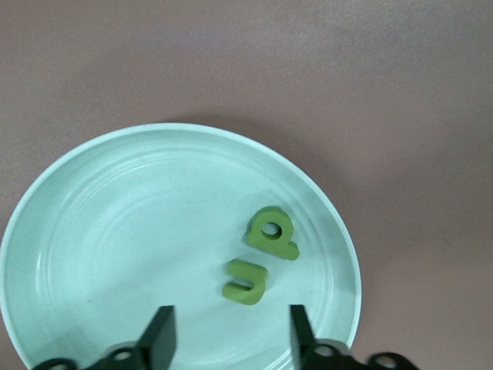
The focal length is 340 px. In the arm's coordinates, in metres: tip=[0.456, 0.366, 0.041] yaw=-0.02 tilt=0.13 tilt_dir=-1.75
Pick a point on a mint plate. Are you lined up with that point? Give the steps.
Mint plate: at (79, 247)
Spot straight below the gripper: (235, 287)
Gap right in the picture ≈ -0.093 m
Gap up in the picture ≈ 0.021 m
Picture right, in the arm's axes = (cos(yaw), sin(yaw)) = (cos(-0.02), sin(-0.02)) = (1.000, -0.020)
Picture up, in the arm's axes = (-sin(yaw), cos(yaw)) = (0.020, 1.000)
Move = gap right · picture right + gap up · picture up = -0.093 · (1.000, -0.020) + 0.021 · (0.020, 1.000) = (-0.093, 0.023) m
Target = tip + move = (0.456, 0.366) + (-0.093, 0.023) = (0.363, 0.389) m
Length of the move = √((-0.093)² + 0.023²) = 0.096 m
Lined up (within 0.02 m)? 0.096 ≥ 0.02, so no
